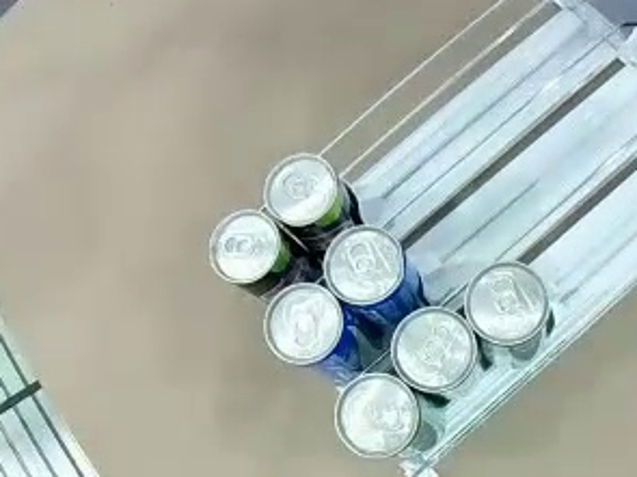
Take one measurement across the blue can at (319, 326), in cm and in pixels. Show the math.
Real size: about 4.7 cm
Endpoints: (304, 365), (332, 294)
Apparent size = sqrt((332 - 304)^2 + (365 - 294)^2) = 76 px
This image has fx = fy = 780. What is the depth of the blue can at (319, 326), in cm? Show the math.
Distance from the camera = focal length * real size / apparent size = 780 * 4.7 / 76 = 48.2 cm
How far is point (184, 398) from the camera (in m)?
0.638
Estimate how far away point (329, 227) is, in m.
0.537
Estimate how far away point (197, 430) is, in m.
0.631
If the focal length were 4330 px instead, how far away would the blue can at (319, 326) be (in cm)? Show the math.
Distance from the camera = focal length * real size / apparent size = 4330 * 4.7 / 76 = 267.8 cm
